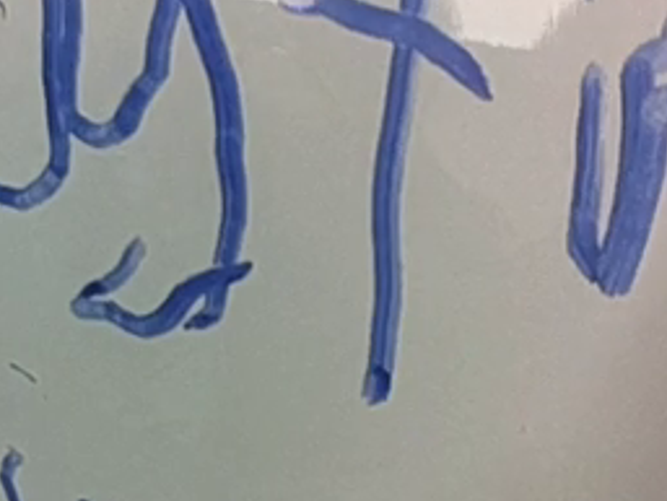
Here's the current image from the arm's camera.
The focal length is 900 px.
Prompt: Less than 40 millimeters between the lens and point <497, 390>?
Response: No

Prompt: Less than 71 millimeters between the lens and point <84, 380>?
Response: No

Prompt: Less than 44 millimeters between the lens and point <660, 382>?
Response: No

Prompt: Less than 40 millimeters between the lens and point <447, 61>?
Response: No

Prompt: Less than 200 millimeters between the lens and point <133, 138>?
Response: Yes

